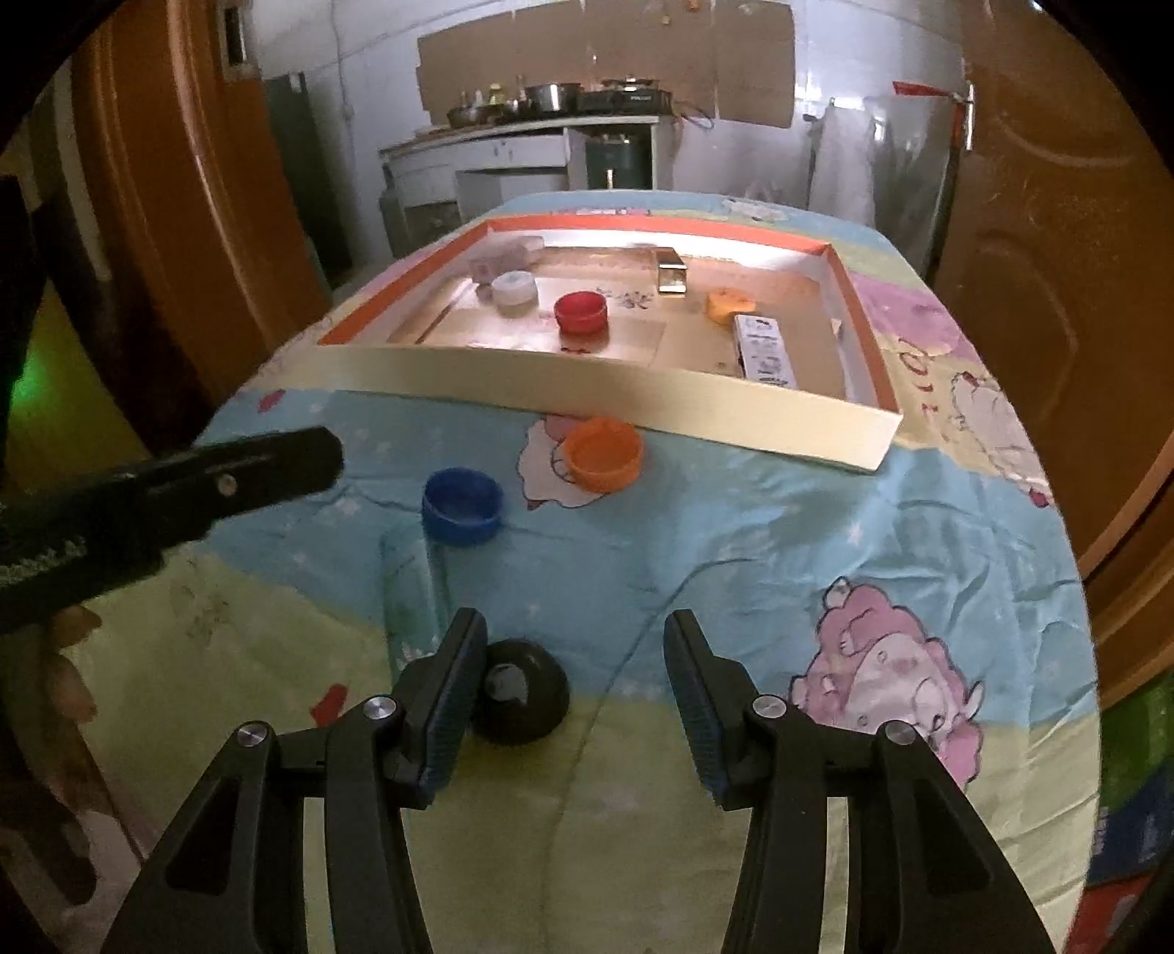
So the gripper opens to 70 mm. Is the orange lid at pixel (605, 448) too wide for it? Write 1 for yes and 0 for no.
0

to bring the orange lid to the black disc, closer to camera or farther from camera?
closer

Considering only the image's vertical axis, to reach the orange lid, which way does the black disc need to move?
up

